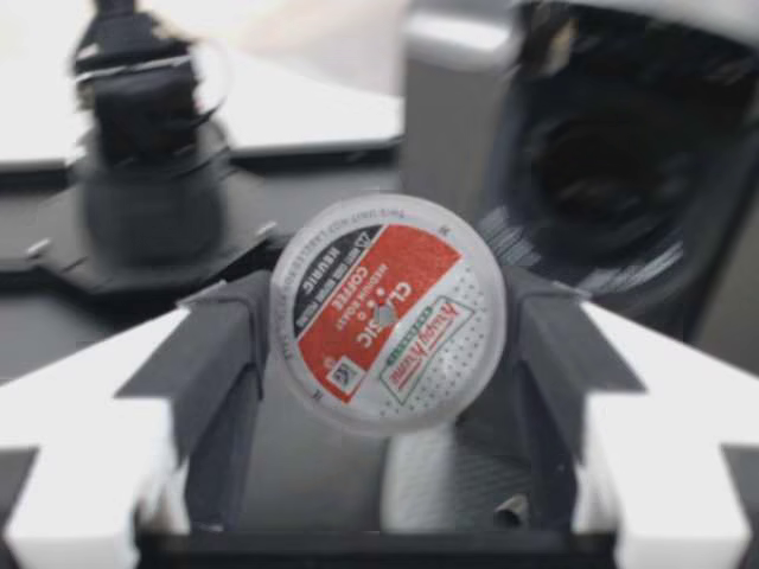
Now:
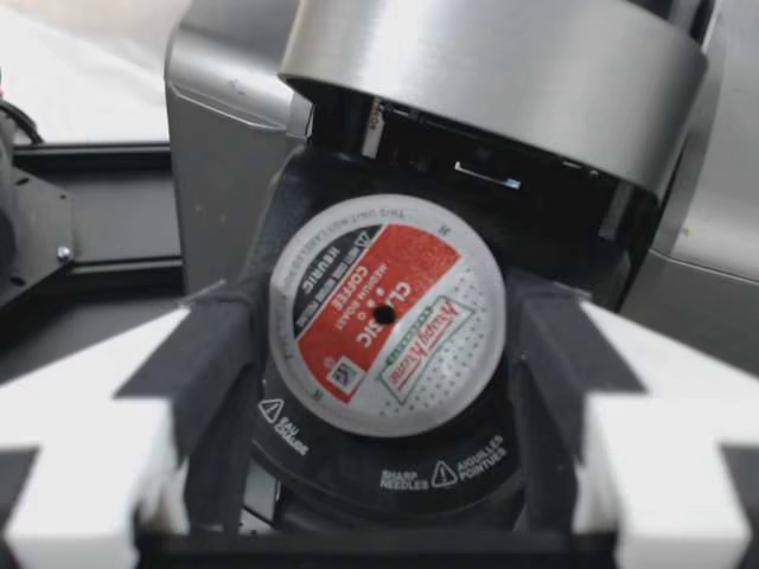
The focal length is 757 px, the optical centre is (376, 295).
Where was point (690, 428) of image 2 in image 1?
on the gripper
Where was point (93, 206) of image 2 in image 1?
[277, 200]
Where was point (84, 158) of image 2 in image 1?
[267, 161]
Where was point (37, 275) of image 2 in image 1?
[239, 251]
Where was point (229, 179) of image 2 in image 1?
[445, 120]
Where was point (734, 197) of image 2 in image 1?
out of view
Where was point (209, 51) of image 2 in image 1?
[435, 23]
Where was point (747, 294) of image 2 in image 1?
out of view
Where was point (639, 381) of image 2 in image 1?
on the gripper
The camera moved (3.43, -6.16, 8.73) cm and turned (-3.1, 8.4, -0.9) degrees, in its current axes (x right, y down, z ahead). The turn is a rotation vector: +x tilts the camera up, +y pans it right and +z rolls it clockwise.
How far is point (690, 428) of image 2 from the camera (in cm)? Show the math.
In image 1: it moves with the camera, so can't triangulate
Depth by eye ≈ 6.6 cm
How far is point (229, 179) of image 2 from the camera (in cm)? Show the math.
In image 1: (445, 120)
Lens distortion: small
With the camera's turn undone = (445, 120) rotated by (3.1, -8.4, 0.9) degrees = (337, 77)
Shift in x = 337 - 229 = 108 px
Pixels from centre = 337 - 376 = -39 px
Depth = (focal length · move right - pixels from centre · move ahead) / shift = (757 · 3.43 - (-39) · 8.73) / 108 = (2596.51 - (-340.47)) / 108 = 2936.98 / 108 = 27.2 cm
